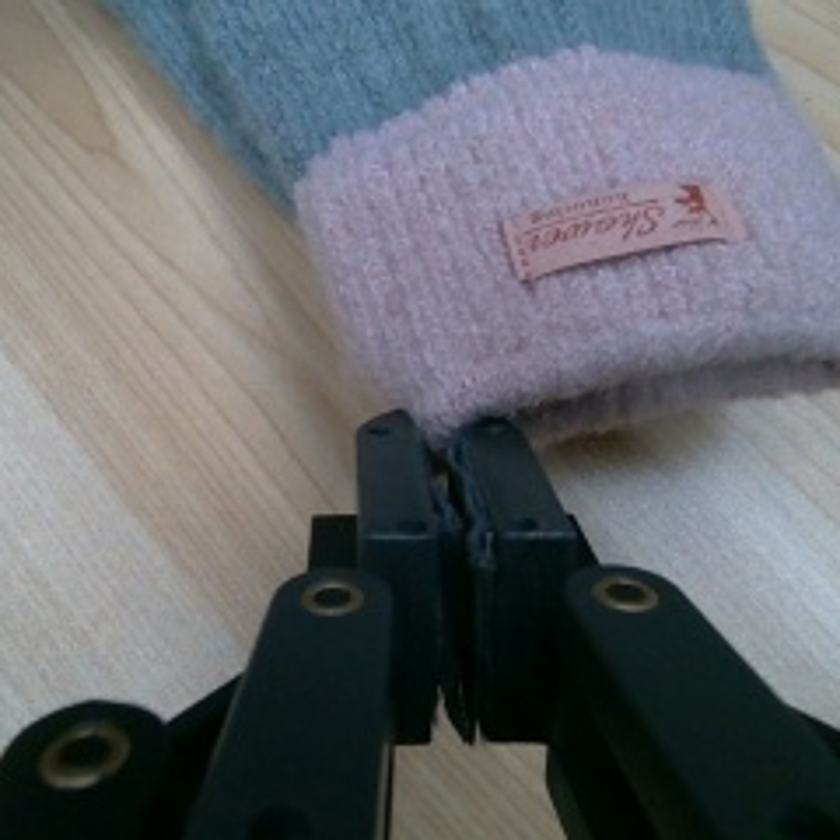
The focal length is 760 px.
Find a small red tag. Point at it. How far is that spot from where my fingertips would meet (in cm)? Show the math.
Where the fingertips would meet: pixel (429, 464), depth ≈ 11.2 cm
Small red tag: pixel (631, 218), depth ≈ 10.5 cm
Ahead = object depth − fingertip depth = 10.5 − 11.2 = -0.7 cm
Right of the fingertips ≈ 2.8 cm
Down from the fingertips ≈ -3.4 cm
Distance = √(ahead² + right² + down²) = √((-0.7)² + 2.8² + (-3.4)²) = 4.5 cm
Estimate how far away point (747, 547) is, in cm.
13.2
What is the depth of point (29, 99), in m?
0.152
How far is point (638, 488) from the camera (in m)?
0.134
